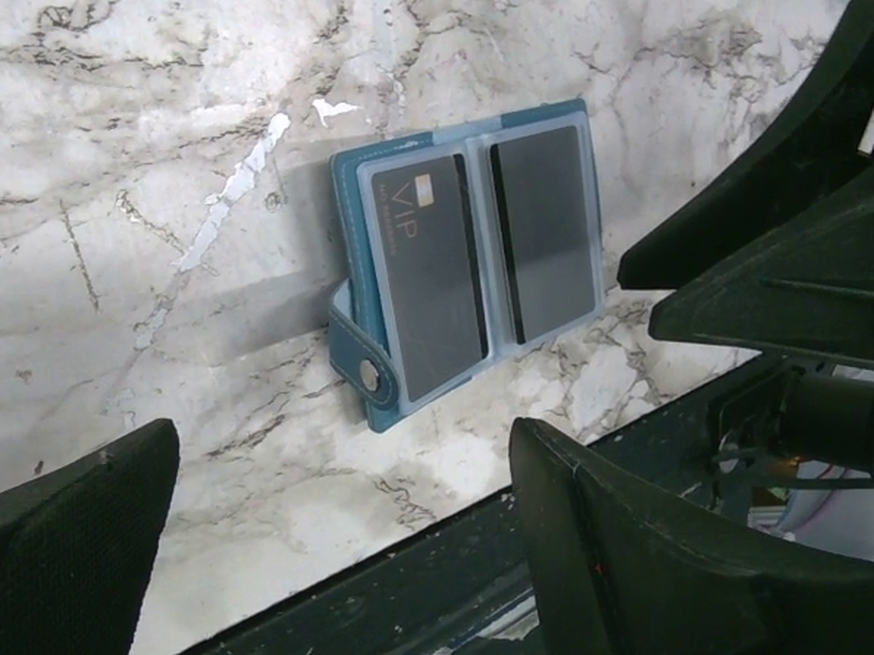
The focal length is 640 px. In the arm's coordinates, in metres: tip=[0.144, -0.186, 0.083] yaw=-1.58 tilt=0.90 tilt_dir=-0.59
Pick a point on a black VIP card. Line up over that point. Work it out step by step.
Black VIP card: pixel (417, 190)
Going straight down, the gripper lands at: (215, 376)
Error right in the picture ~ 0.073 m
Error up in the picture ~ 0.064 m
Picture right, in the arm's axes = (cos(yaw), sin(yaw)) = (cos(-1.58), sin(-1.58)) = (-0.009, -1.000)
Picture up, in the arm's axes = (-sin(yaw), cos(yaw)) = (1.000, -0.009)
Move = error right * picture right + error up * picture up = 0.073 * (-0.009, -1.000) + 0.064 * (1.000, -0.009) = (0.063, -0.074) m
Target = tip + move = (0.144, -0.186) + (0.063, -0.074) = (0.207, -0.260) m
Distance to move = sqrt(0.063**2 + (-0.074)**2) = 0.097 m
Already lined up (within 0.02 m)? 0.097 >= 0.02, so no
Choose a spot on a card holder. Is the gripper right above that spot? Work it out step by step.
Card holder: pixel (466, 197)
Going straight down, the gripper lands at: (215, 376)
Error right in the picture ~ 0.101 m
Error up in the picture ~ 0.062 m
Picture right, in the arm's axes = (cos(yaw), sin(yaw)) = (cos(-1.58), sin(-1.58)) = (-0.009, -1.000)
Picture up, in the arm's axes = (-sin(yaw), cos(yaw)) = (1.000, -0.009)
Move = error right * picture right + error up * picture up = 0.101 * (-0.009, -1.000) + 0.062 * (1.000, -0.009) = (0.061, -0.102) m
Target = tip + move = (0.144, -0.186) + (0.061, -0.102) = (0.205, -0.288) m
Distance to move = sqrt(0.061**2 + (-0.102)**2) = 0.119 m
Lined up (within 0.02 m)? 0.119 >= 0.02, so no
